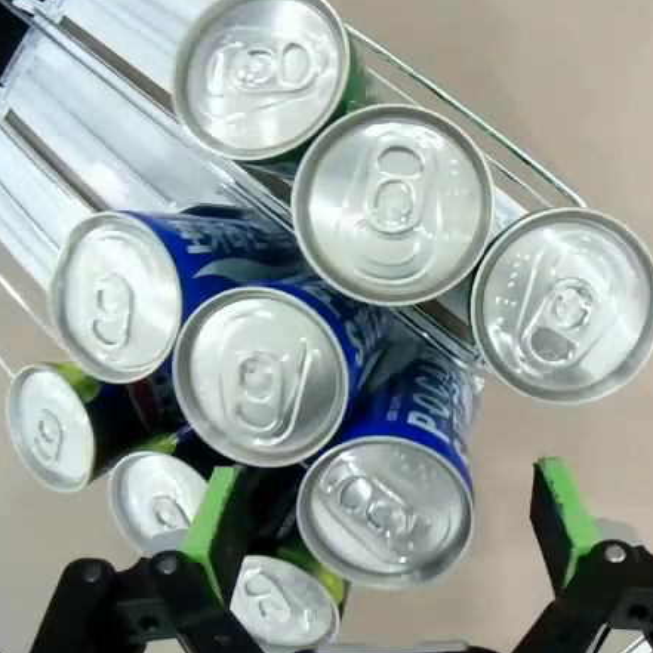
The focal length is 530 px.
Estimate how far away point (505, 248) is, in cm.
13.4
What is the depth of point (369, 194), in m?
0.14
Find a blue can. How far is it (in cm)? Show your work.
Pixel: (384, 501)
Opposite edges: (339, 430), (473, 518)
Size in pixels = √((473 - 339)² + (518 - 430)²) = 160 px
Physical size ≈ 4.7 cm
Distance from the camera = focal length · physical size / size in pixels = 530 · 4.7 / 160 = 15.6 cm
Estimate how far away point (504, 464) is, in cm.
29.0
